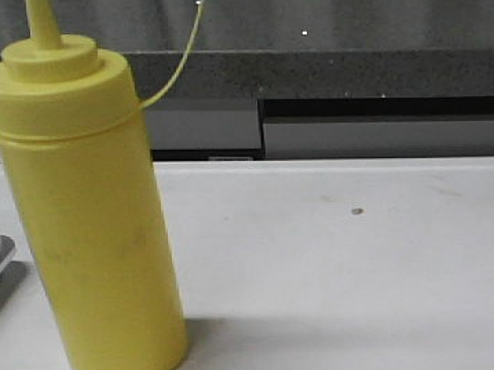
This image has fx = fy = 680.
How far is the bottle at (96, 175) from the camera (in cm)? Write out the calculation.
True size: about 5.8 cm
Edge pixels: (16, 197), (150, 161)
Apparent size = sqrt((150 - 16)^2 + (197 - 161)^2) = 139 px
Distance from the camera = focal length * true size / apparent size = 680 * 5.8 / 139 = 28.4 cm
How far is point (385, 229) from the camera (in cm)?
48.8
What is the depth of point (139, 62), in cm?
53.7
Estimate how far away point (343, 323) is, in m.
0.402
